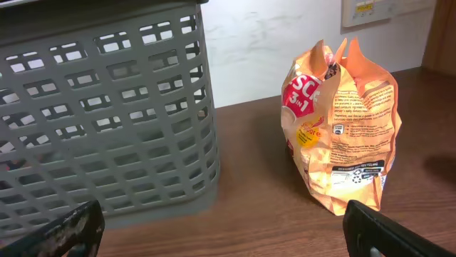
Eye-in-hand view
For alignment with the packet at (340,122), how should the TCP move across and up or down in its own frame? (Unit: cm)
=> Right 11.7 cm, down 2.2 cm.
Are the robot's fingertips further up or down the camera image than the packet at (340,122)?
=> Down.
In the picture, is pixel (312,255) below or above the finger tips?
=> Below.
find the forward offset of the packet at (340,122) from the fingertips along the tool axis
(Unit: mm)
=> ~147 mm.
